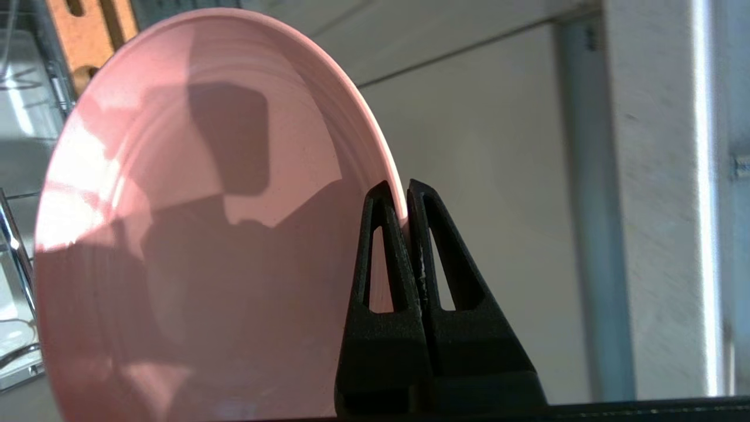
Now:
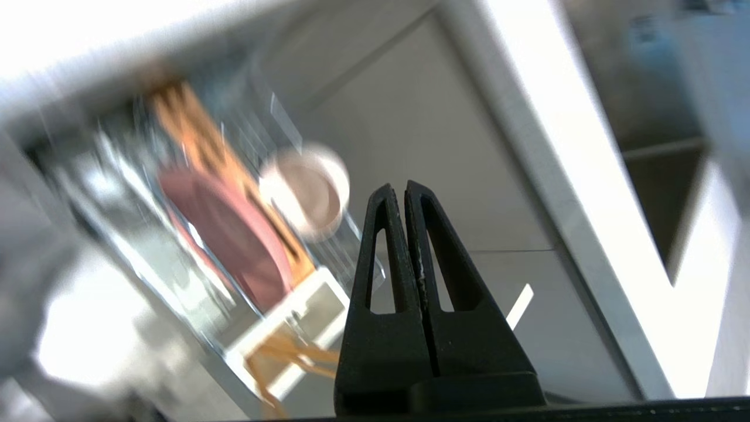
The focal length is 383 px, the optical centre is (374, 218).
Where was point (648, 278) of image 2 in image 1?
out of view
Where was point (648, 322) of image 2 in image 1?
out of view
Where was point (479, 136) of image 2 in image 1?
[548, 203]
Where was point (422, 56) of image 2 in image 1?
[512, 55]
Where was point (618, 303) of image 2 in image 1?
out of view
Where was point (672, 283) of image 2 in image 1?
out of view
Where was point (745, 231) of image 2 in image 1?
out of view
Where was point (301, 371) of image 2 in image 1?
out of view
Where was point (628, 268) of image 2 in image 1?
out of view
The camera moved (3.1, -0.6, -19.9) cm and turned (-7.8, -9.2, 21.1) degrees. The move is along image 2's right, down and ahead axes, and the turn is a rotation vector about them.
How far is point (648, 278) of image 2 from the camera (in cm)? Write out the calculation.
Same point in image 1: out of view, so can't triangulate
Estimated depth ≈ 48.5 cm
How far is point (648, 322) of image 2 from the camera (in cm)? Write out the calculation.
Same point in image 1: out of view, so can't triangulate
Estimated depth ≈ 46.8 cm
